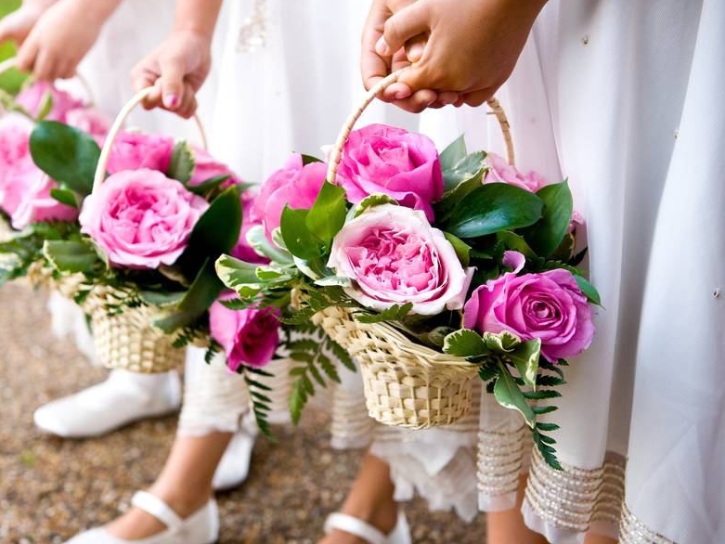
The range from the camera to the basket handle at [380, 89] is 78.1 cm.
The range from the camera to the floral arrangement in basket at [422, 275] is 73.2 cm.
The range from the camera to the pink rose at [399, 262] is 74.0 cm.
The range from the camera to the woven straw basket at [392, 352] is 76.0 cm.
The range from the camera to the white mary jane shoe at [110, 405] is 127.0 cm.
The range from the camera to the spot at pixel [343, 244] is 75.0 cm.
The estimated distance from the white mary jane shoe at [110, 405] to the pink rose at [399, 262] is 60.0 cm.
